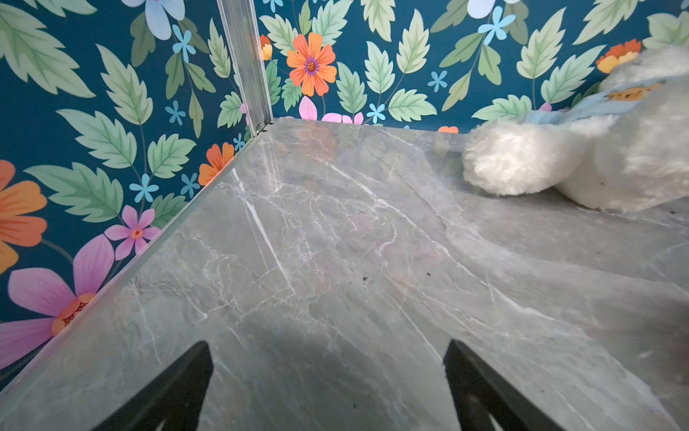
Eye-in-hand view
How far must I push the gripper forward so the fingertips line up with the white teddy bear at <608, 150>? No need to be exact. The white teddy bear at <608, 150> is 13 centimeters ahead.
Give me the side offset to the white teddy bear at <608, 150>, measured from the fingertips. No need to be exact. Probably 22 centimeters right.
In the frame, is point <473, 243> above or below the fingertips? Point <473, 243> appears above the fingertips in the frame.
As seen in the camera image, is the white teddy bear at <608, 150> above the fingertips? Yes.
